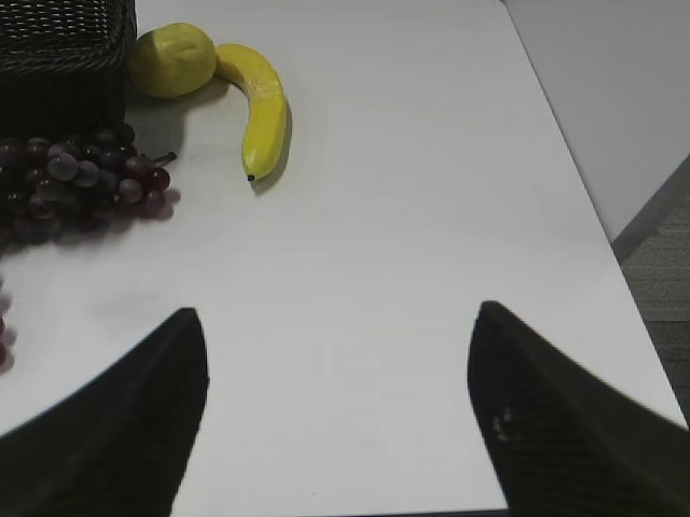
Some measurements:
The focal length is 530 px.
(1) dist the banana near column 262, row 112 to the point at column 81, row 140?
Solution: 14.6 centimetres
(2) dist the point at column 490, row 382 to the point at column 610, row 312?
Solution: 33.5 centimetres
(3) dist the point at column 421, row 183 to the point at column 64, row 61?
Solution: 29.4 centimetres
